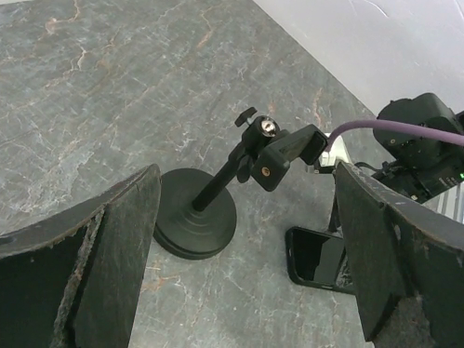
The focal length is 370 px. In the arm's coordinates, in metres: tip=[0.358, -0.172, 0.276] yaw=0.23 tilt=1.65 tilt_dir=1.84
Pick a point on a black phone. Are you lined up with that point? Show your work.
Black phone: pixel (317, 257)
Spot straight below the gripper: (113, 337)
Offset right in the image ≈ 0.233 m
Offset up in the image ≈ 0.123 m
Image right, in the arm's axes = (cos(yaw), sin(yaw)) = (cos(0.23), sin(0.23)) = (0.974, 0.228)
Image up, in the arm's axes = (-sin(yaw), cos(yaw)) = (-0.228, 0.974)
Move = offset right × image right + offset up × image up = 0.233 × (0.974, 0.228) + 0.123 × (-0.228, 0.974) = (0.199, 0.173) m
Goal = tip + move = (0.358, -0.172) + (0.199, 0.173) = (0.557, 0.001) m
Length of the move = √(0.199² + 0.173²) = 0.264 m
Lined up (within 0.02 m)? 0.264 ≥ 0.02, so no
